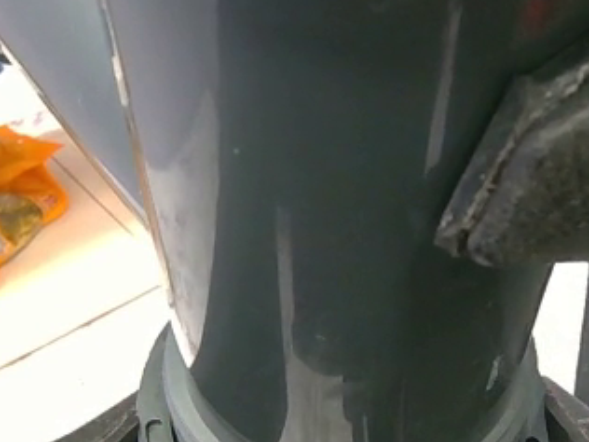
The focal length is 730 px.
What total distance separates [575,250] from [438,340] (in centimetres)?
2.3

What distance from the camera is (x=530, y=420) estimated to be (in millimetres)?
110

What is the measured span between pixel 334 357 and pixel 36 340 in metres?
0.587

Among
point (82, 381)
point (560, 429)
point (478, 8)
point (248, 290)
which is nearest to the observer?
point (478, 8)

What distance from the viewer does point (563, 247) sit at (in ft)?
0.204

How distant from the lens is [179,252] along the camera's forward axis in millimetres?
85

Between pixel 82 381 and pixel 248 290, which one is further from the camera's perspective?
pixel 82 381

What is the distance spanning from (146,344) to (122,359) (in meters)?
0.024

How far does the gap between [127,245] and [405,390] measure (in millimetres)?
631

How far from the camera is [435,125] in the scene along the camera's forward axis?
6.3 centimetres

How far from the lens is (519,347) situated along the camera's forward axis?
9.3 cm

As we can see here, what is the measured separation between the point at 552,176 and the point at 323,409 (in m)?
0.045

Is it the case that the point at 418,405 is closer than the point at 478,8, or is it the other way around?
the point at 478,8

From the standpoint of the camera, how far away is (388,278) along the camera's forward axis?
7.4 centimetres

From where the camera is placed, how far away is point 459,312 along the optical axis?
0.259ft

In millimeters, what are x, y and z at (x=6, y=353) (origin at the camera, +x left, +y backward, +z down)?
(230, -608, 108)

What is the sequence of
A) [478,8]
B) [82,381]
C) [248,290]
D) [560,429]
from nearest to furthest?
[478,8] < [248,290] < [560,429] < [82,381]

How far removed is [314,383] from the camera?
3.36 inches

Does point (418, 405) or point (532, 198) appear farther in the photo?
point (418, 405)

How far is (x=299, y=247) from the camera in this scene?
0.073 metres

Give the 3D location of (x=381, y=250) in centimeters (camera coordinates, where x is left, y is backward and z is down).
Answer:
(-0.9, -7.2, 0.3)

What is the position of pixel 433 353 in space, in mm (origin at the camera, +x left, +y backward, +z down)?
(-16, -82, 15)
